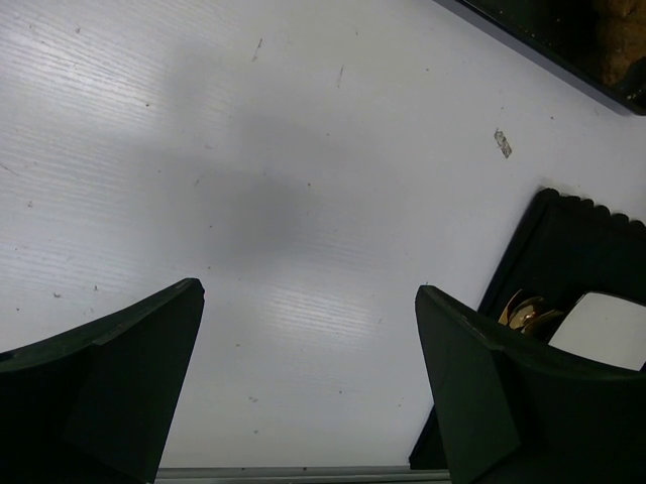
The camera sees the point at (505, 308) at a depth of 432 millimeters.
The point at (638, 180) lies at roughly 449 millimeters from the camera.
Along the camera's viewing axis, the point at (535, 147) is 384 millimeters out.
Measured from the camera, the point at (170, 31) is 254 millimeters away.
